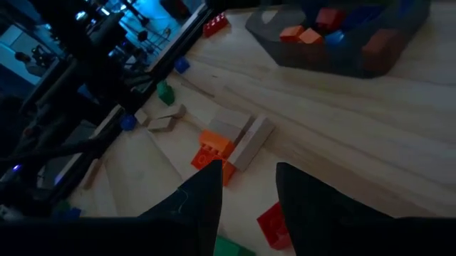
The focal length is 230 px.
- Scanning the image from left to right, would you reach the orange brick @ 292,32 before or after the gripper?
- after
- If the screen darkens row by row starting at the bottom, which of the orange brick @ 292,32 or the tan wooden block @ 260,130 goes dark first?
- the tan wooden block
